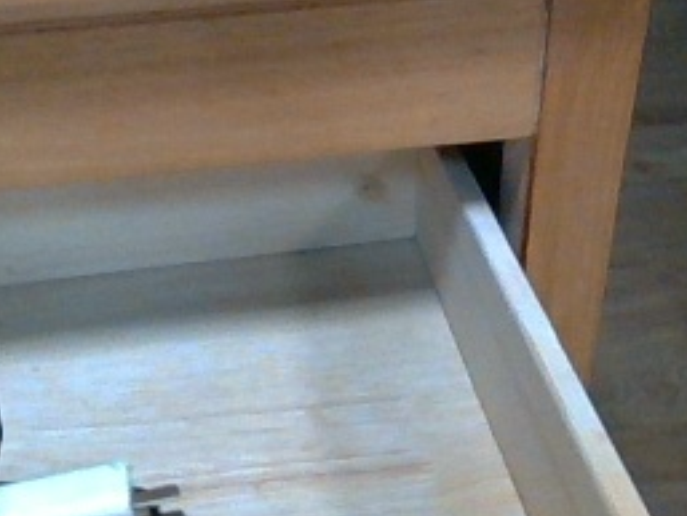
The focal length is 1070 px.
the surface at (511, 356) depth value:
0.371 m
farther from camera (the surface at (394, 367) vs the surface at (680, 367)):
The surface at (680, 367)
the surface at (568, 220) to the surface at (159, 469) straight line:
0.182 m
the surface at (159, 469) range from camera:
0.397 m
sensor-to-surface at (568, 220) distance:
0.419 m
camera-to-surface at (354, 474) distance:
0.394 m
